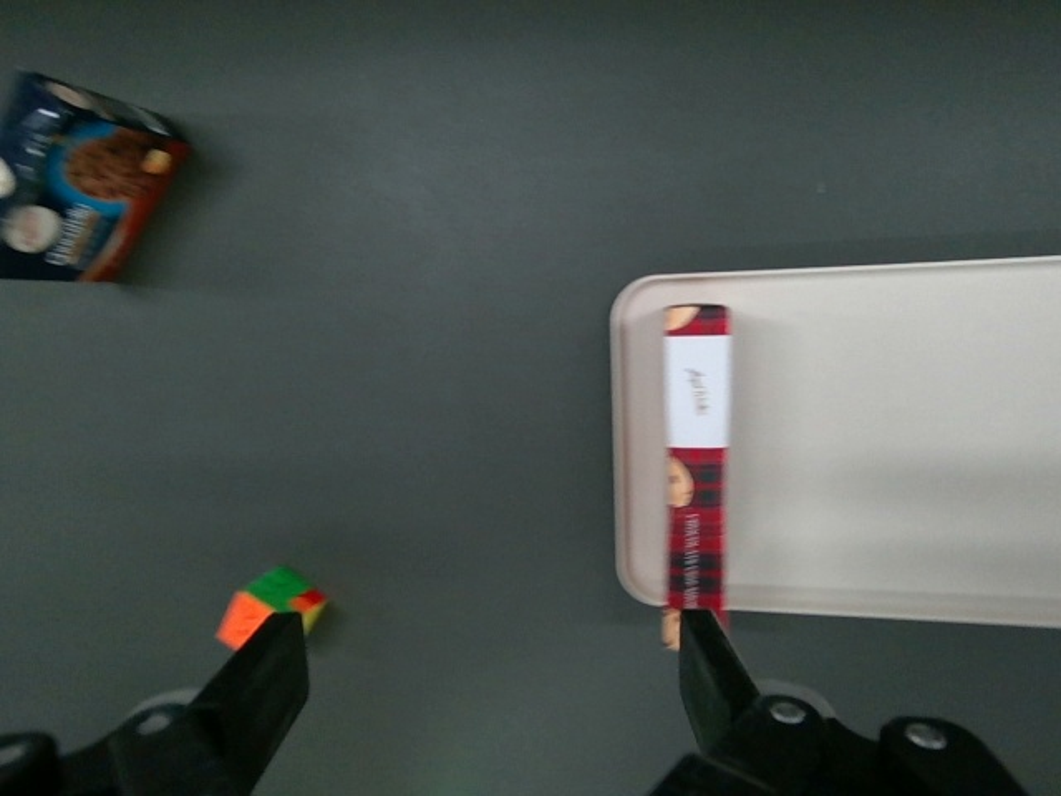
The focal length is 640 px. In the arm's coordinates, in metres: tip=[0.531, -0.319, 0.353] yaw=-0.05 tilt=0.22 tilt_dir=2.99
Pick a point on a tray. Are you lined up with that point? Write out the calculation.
Tray: at (896, 430)
Where the gripper would land: (613, 412)
Offset right in the picture ≈ 0.200 m
Offset up in the picture ≈ -0.008 m
Picture right, in the arm's axes = (cos(yaw), sin(yaw)) = (cos(-0.05), sin(-0.05)) = (0.999, -0.050)
Picture up, in the arm's axes = (-sin(yaw), cos(yaw)) = (0.050, 0.999)
Move = offset right * picture right + offset up * picture up = 0.200 * (0.999, -0.050) + (-0.008) * (0.050, 0.999) = (0.199, -0.018) m
New position = tip + move = (0.531, -0.319) + (0.199, -0.018) = (0.730, -0.337) m
Length of the move = sqrt(0.199^2 + (-0.018)^2) = 0.200 m
Lined up (within 0.02 m)? 0.200 >= 0.02, so no
